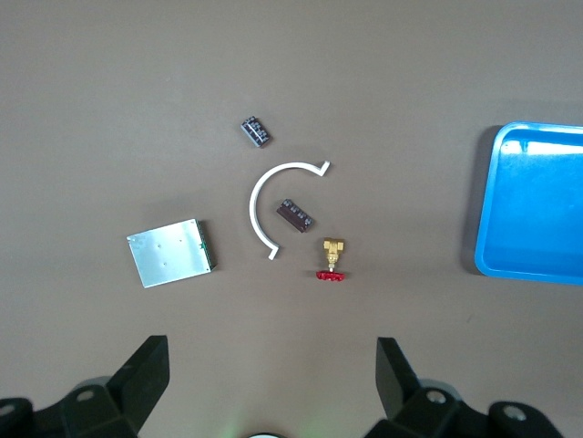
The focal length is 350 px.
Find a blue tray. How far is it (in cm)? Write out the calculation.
Pixel: (531, 224)
Endpoints: (527, 279), (542, 124)
Size in pixels = sqrt((542 - 527)**2 + (279 - 124)**2) = 156 px
True size ~ 26.2 cm
Distance = focal length * true size / size in pixels = 350 * 26.2 / 156 = 58.8 cm
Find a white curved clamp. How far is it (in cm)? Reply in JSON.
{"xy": [311, 168], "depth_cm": 60.6}
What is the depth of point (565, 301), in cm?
64.3
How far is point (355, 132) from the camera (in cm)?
61.4
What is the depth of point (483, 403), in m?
0.680
